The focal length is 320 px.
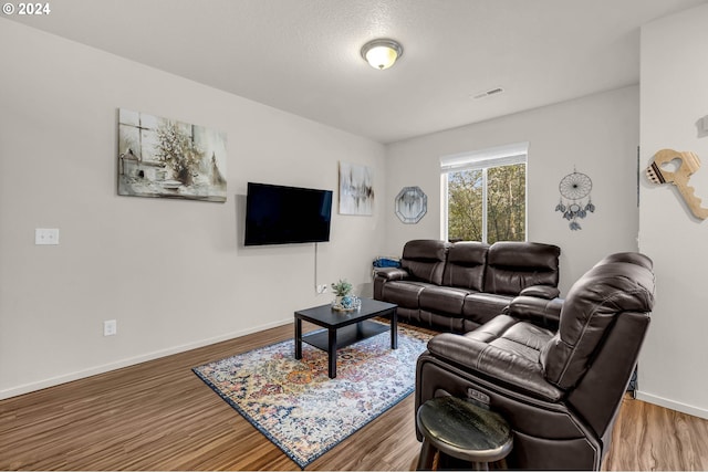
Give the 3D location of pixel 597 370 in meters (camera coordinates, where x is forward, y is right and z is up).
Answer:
(1.22, 0.94, -0.52)

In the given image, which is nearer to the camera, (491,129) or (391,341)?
(391,341)

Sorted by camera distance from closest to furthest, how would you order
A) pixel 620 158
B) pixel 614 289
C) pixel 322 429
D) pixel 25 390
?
1. pixel 614 289
2. pixel 322 429
3. pixel 25 390
4. pixel 620 158

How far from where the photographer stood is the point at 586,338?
48.3 inches

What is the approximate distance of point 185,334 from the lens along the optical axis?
10.2 ft

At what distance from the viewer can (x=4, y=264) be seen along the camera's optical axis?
2.23 m

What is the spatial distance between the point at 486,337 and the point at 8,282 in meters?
3.35

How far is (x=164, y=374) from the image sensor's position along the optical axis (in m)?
2.62

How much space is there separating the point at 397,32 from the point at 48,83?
2.64 meters

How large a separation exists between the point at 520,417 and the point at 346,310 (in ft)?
5.71

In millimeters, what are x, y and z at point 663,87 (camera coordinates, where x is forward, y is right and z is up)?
(2215, 2159, 1035)

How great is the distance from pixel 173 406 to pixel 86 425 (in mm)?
460

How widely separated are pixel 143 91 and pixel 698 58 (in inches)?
166

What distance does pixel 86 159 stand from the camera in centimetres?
254

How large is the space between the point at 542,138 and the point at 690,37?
66.8 inches

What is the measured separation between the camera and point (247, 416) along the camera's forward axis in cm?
203

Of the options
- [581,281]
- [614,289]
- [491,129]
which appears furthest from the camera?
[491,129]

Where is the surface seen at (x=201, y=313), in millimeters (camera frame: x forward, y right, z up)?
(3230, -1549, -789)

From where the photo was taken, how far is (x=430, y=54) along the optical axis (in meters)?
2.62

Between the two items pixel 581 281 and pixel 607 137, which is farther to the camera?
pixel 607 137

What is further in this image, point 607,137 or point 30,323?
point 607,137

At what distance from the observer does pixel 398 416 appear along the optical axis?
81.0 inches

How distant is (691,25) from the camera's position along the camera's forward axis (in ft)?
6.94
